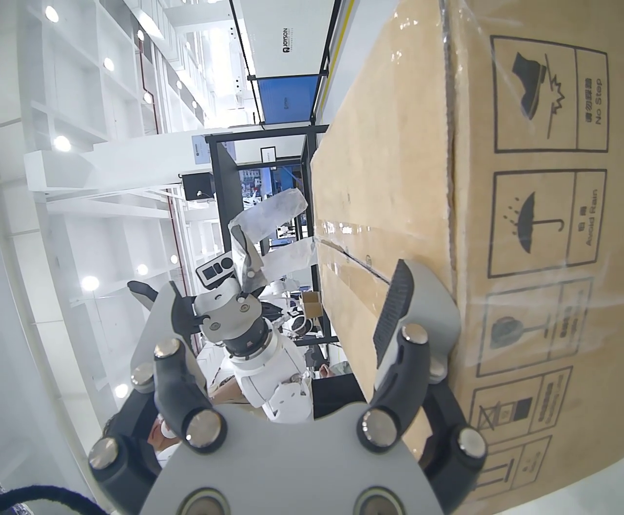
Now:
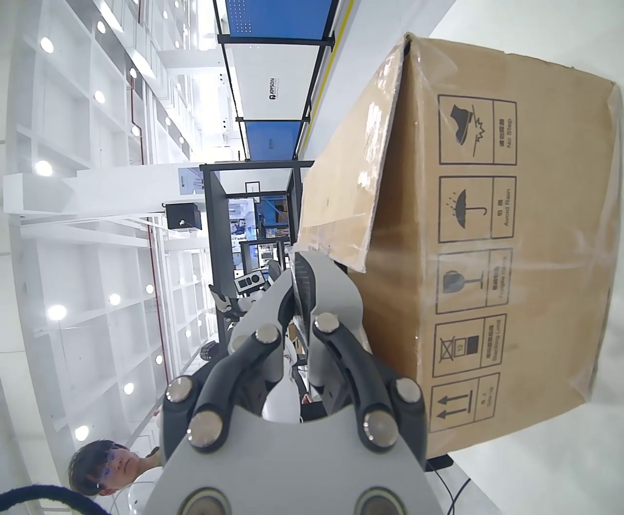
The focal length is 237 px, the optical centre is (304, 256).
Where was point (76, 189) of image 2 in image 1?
[95, 164]
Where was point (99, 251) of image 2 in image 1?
[123, 224]
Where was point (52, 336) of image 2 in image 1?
[88, 305]
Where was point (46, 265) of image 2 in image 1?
[75, 238]
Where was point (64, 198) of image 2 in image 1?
[84, 173]
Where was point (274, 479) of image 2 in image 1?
on the gripper
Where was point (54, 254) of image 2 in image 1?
[82, 227]
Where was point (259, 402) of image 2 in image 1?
on the gripper
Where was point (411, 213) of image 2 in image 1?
moved
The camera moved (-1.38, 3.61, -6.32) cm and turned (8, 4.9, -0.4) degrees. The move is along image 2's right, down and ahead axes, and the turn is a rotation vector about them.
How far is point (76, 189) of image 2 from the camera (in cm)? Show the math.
Same point in image 1: (95, 164)
Lens distortion: too large to triangulate
Depth by eye ≈ 270.1 cm
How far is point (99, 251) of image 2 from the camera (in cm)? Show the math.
Same point in image 1: (123, 224)
Lens distortion: small
Without the rotation = (123, 224) rotated by (-8, -4.9, 0.4) degrees = (91, 255)
Shift in x = 91 − 99 = -8 px, too small to triangulate
Depth by eye ≈ 334.6 cm
